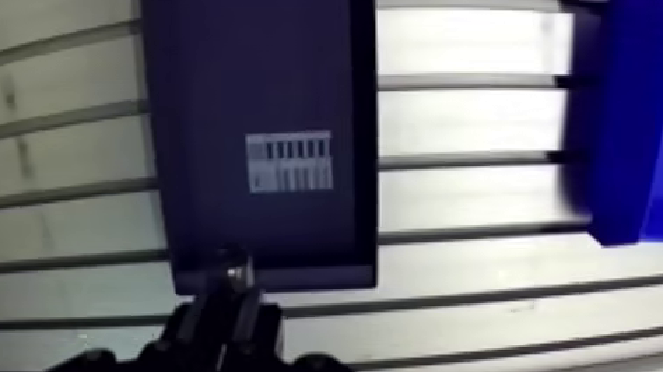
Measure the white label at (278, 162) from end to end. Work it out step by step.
Actual size: about 5.0 cm
Edge pixels: (248, 164), (331, 160)
Apparent size = sqrt((331 - 248)^2 + (164 - 160)^2) = 83 px
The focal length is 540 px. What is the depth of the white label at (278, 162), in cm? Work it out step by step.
Depth = focal length * actual size / apparent size = 540 * 5.0 / 83 = 32.5 cm
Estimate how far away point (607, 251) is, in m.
0.353
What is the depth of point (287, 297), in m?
0.363
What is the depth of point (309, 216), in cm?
33.1
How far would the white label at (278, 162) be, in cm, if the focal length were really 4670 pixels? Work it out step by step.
Depth = focal length * actual size / apparent size = 4670 * 5.0 / 83 = 281.3 cm
